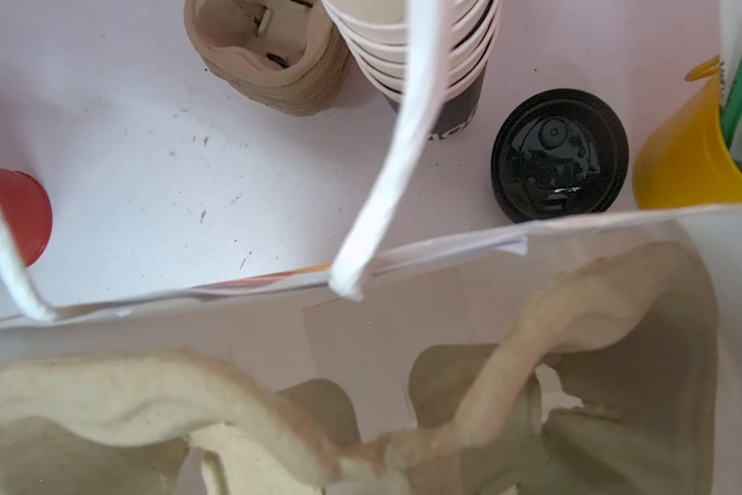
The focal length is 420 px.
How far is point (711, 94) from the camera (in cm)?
22.2
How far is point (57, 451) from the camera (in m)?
0.106
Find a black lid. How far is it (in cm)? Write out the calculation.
Location: (561, 151)
Edge pixels: (492, 161), (627, 144)
Size in pixels = √((627 - 492)² + (161 - 144)²) = 136 px
Actual size ≈ 9.7 cm
Depth = focal length × actual size / size in pixels = 420 × 9.7 / 136 = 30.0 cm
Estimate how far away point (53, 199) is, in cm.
41.4
